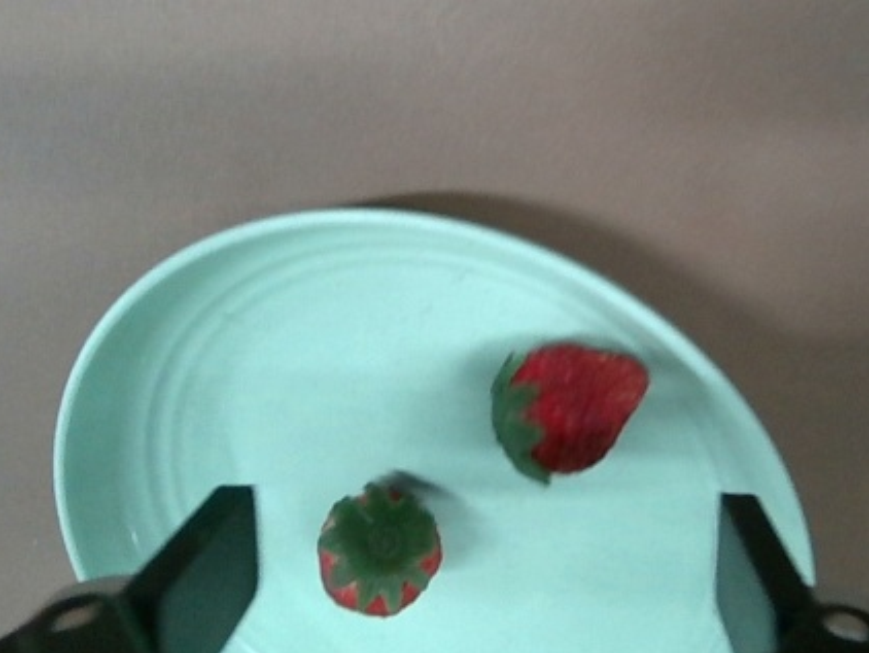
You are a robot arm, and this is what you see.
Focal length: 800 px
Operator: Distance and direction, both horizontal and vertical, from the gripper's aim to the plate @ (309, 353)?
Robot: Adjust 5.0 centimetres to the left and 2.7 centimetres up.
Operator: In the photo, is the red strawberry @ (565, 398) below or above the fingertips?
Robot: The red strawberry @ (565, 398) appears above the fingertips in the photo.
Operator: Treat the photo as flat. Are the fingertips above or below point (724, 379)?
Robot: The fingertips appear below point (724, 379) in the photo.
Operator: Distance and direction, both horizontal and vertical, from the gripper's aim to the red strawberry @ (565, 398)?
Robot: Adjust 1.6 centimetres to the right and 2.5 centimetres up.
